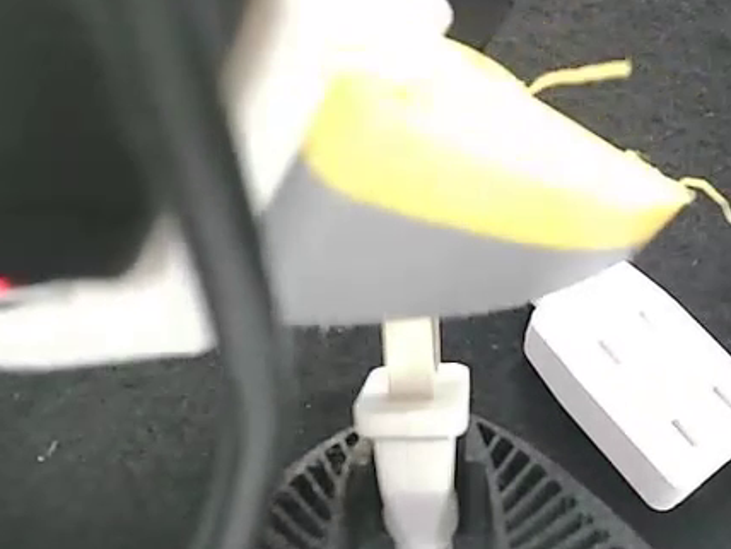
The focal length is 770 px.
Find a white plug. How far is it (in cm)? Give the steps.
Position in the image: (637, 373)
Edges: (580, 427), (699, 324)
Size in pixels = sqrt((699 - 580)^2 + (427 - 324)^2) = 157 px
Physical size: about 3.3 cm
Depth = focal length * physical size / size in pixels = 770 * 3.3 / 157 = 16.2 cm
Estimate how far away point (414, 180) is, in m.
0.065
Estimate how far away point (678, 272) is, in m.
0.188
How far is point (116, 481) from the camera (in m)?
0.159
